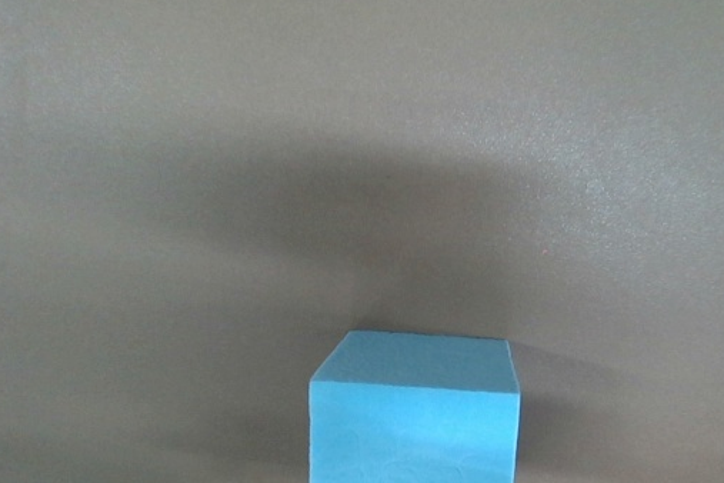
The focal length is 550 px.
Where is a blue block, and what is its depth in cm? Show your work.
Position in the image: (413, 412)
Edge pixels: (310, 448), (514, 463)
Size in the image = sqrt((514 - 310)^2 + (463 - 448)^2) = 205 px
True size ≈ 5.7 cm
Distance = focal length * true size / size in the image = 550 * 5.7 / 205 = 15.3 cm
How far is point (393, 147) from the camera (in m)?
0.189
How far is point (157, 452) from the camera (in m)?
0.220
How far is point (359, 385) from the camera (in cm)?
15.1
